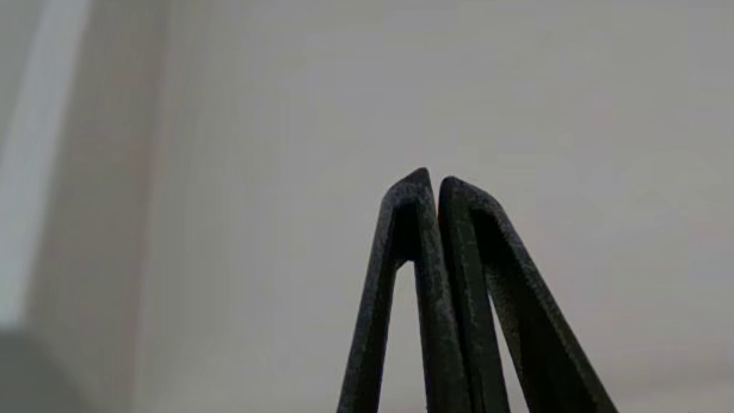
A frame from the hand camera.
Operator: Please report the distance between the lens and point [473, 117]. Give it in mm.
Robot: 272 mm.
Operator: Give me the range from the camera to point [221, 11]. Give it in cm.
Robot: 32.4 cm.
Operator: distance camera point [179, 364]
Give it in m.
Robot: 0.218 m.
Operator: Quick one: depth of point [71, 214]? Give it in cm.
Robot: 19.3 cm.
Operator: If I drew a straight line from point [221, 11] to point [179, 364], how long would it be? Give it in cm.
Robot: 16.4 cm.
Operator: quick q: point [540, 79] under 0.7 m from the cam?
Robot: Yes.
